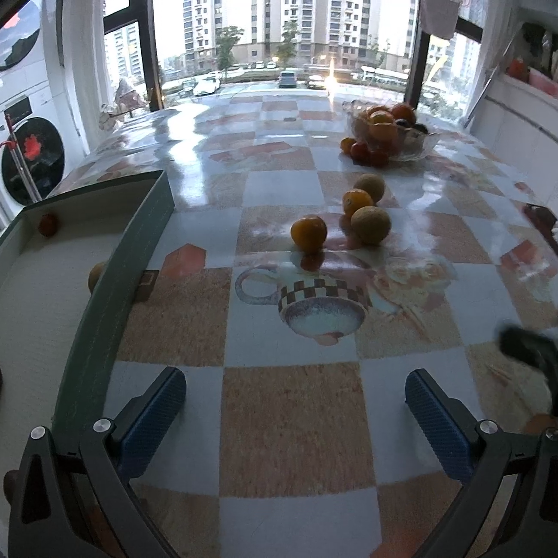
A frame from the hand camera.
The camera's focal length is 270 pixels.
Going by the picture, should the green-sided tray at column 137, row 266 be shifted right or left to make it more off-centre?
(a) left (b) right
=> a
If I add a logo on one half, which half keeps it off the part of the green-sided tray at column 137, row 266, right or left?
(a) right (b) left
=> a
